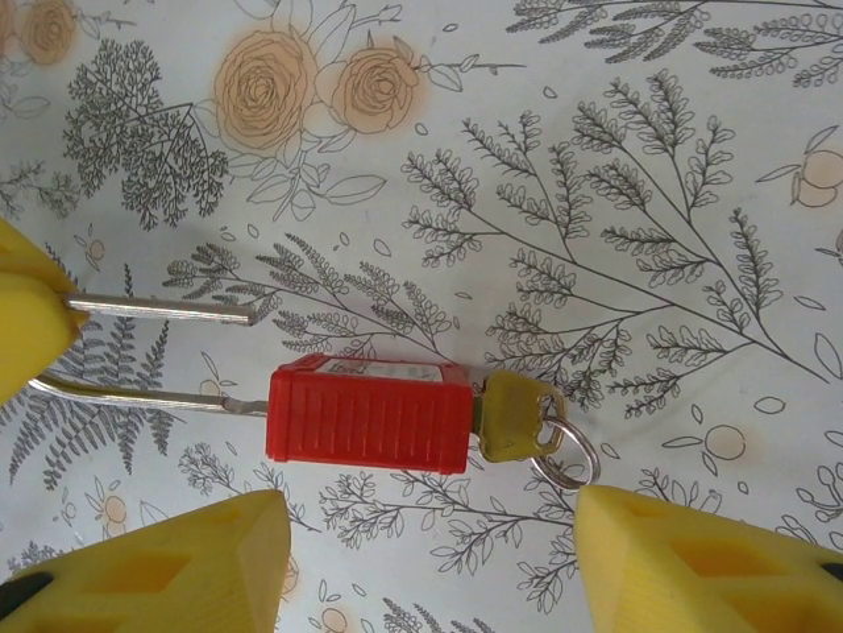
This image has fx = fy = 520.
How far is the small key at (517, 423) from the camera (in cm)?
13.3
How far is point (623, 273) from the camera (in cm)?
13.5
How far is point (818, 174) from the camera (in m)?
0.121
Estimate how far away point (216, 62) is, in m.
0.176
